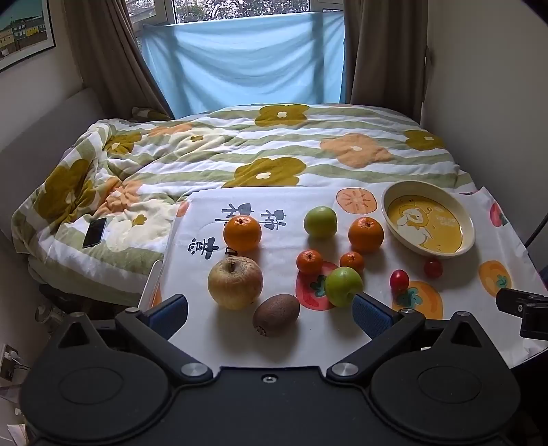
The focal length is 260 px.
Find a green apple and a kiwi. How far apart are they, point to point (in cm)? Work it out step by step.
Green apple: pixel (343, 282), depth ≈ 30.8 cm
Kiwi: pixel (276, 313), depth ≈ 29.9 cm
Difference across the image ≈ 9.1 cm
Depth difference = 30.8 − 29.9 = 0.9 cm
Total distance = √(difference across the image² + depth difference²) = √(9.1² + 0.9²) = 9.1 cm
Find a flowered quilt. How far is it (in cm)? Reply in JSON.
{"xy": [132, 174], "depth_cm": 98.6}
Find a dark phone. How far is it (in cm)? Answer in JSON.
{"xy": [94, 234], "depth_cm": 73.2}
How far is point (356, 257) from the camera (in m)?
0.351
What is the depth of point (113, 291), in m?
0.671
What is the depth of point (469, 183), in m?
0.721
